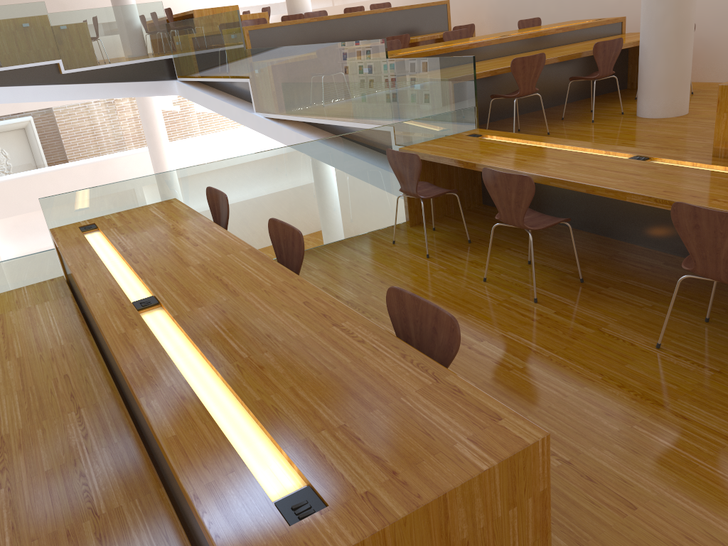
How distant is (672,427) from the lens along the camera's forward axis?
7.66 ft

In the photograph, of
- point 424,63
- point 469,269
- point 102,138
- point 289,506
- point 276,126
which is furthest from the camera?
point 102,138

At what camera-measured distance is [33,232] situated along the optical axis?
13847 millimetres

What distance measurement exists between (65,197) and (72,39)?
641 centimetres

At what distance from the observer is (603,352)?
287 cm

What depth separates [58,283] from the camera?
3.75 m

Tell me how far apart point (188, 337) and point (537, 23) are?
7.09 meters

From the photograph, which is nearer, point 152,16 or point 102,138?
point 152,16

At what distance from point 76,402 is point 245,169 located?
7.14 feet

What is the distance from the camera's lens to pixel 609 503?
6.67 feet

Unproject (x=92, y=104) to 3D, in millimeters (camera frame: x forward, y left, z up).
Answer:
(13617, 5858, 3647)

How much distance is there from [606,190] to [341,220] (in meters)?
2.06

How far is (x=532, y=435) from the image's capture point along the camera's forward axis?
146 centimetres

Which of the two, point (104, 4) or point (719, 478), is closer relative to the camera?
point (719, 478)

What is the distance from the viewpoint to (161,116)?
12440mm

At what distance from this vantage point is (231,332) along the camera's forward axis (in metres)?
2.15

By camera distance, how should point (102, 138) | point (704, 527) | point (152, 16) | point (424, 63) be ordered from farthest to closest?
point (102, 138)
point (152, 16)
point (424, 63)
point (704, 527)

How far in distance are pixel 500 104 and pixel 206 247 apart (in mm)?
4285

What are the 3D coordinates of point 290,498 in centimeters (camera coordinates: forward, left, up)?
(137, 16, -49)

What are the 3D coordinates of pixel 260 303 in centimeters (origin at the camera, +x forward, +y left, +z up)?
(234, 38, -11)

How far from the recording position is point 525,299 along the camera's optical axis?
3452 millimetres

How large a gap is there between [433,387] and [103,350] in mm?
1752

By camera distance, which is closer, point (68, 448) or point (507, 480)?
point (507, 480)
